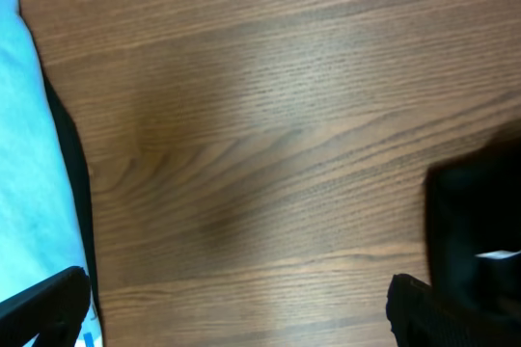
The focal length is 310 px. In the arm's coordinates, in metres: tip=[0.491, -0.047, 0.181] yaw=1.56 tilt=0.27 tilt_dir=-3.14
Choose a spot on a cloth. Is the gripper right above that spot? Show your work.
Cloth: pixel (6, 241)
Where the gripper would land: (239, 173)
Gap right in the image ≈ -0.202 m
Gap up in the image ≈ -0.060 m
Image right, in the arm's axes = (cos(yaw), sin(yaw)) = (cos(1.56), sin(1.56)) = (0.011, 1.000)
Image up, in the arm's axes = (-sin(yaw), cos(yaw)) = (-1.000, 0.011)
Move = gap right * image right + gap up * image up = -0.202 * (0.011, 1.000) + (-0.060) * (-1.000, 0.011) = (0.058, -0.203) m
Goal = tip + move = (0.491, -0.047) + (0.058, -0.203) = (0.549, -0.250) m
Length of the move = sqrt(0.058^2 + (-0.203)^2) = 0.211 m
Lined up (within 0.02 m)? 0.211 >= 0.02, so no
